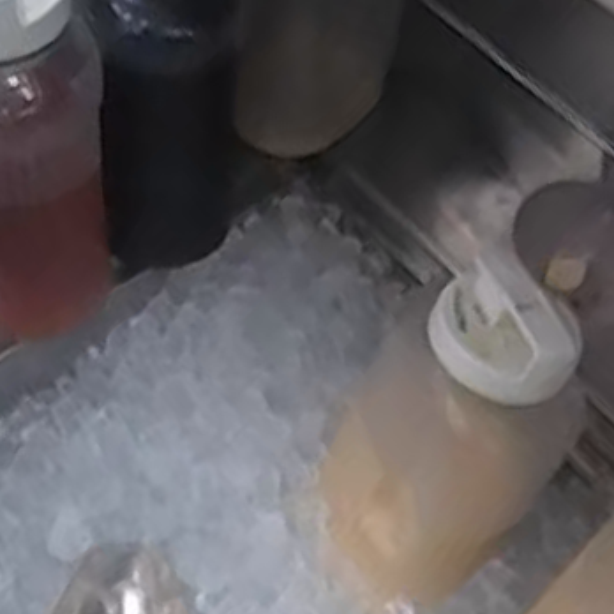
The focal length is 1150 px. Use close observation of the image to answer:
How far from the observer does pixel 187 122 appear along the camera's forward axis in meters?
0.762

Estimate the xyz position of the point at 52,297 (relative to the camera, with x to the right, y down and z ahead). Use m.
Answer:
(-0.172, -0.007, 0.767)

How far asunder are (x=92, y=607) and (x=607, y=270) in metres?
0.425

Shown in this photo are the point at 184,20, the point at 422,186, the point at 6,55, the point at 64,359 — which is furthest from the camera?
the point at 422,186

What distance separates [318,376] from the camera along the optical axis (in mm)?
841

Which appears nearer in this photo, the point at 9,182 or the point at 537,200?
the point at 9,182

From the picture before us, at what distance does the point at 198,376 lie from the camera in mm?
843

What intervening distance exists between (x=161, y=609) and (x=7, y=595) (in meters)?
0.114

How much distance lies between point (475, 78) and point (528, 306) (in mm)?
294

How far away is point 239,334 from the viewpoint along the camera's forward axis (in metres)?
0.846

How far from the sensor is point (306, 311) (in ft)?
2.818

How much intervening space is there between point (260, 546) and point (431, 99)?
369 millimetres

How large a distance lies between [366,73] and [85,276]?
0.866ft

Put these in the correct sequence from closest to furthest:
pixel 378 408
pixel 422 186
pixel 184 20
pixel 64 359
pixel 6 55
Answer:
1. pixel 6 55
2. pixel 184 20
3. pixel 378 408
4. pixel 64 359
5. pixel 422 186

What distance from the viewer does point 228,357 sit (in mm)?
844

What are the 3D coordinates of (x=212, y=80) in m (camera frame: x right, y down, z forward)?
(-0.061, -0.147, 0.747)

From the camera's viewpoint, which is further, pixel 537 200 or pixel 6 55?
pixel 537 200

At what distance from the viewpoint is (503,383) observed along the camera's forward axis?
655 millimetres

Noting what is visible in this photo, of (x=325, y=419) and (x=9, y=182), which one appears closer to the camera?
(x=9, y=182)

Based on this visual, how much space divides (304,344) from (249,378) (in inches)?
1.86

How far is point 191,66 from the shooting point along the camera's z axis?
2.150ft

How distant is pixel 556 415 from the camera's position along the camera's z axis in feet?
2.228

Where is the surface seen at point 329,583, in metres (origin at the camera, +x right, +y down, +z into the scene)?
(0.015, 0.187, 0.781)
